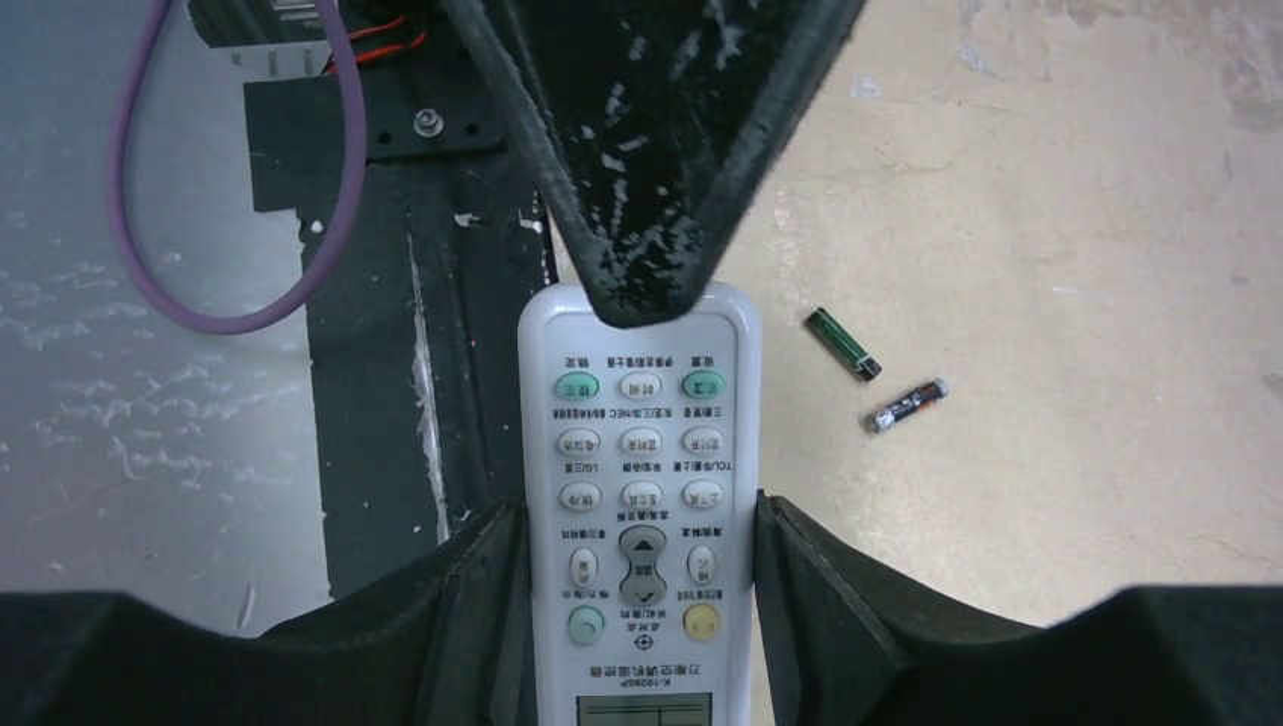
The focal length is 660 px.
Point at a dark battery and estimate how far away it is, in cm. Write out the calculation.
Pixel: (905, 406)
Endpoints: (864, 428), (945, 384)
Apparent size = sqrt((945 - 864)^2 + (428 - 384)^2) = 92 px
Actual size: about 4.6 cm
Distance = focal length * actual size / apparent size = 660 * 4.6 / 92 = 33.0 cm
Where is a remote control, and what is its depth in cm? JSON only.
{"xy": [643, 409], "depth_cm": 13.1}
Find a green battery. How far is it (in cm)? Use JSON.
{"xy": [843, 344], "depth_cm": 31.5}
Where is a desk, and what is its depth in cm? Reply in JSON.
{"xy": [1090, 273], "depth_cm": 34.9}
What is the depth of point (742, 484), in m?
0.135
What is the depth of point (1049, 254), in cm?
34.8
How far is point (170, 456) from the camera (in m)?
0.271
